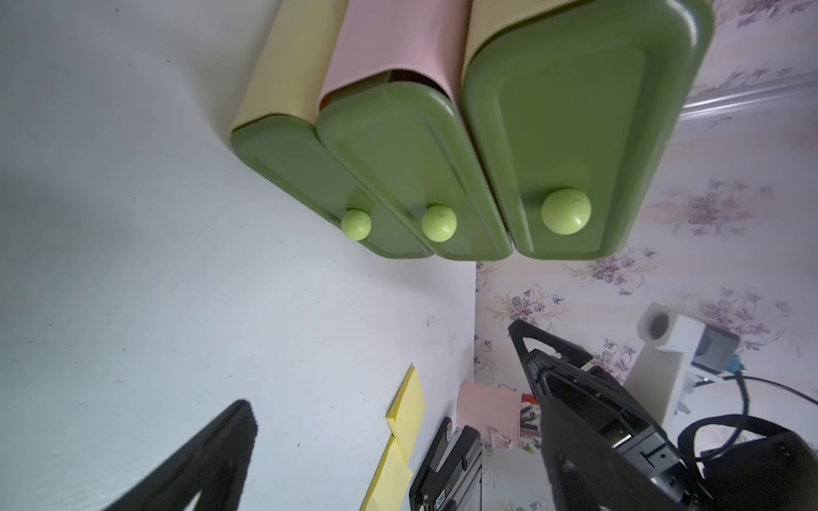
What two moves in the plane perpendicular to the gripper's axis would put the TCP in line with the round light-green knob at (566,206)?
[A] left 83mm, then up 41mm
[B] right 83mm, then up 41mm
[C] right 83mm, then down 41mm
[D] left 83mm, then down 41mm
B
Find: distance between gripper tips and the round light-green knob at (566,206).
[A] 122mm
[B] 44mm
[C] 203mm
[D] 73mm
A
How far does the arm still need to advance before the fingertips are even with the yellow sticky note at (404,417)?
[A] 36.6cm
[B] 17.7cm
B
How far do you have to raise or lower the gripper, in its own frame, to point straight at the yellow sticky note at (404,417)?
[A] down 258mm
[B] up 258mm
A
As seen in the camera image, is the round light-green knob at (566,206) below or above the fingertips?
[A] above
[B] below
A
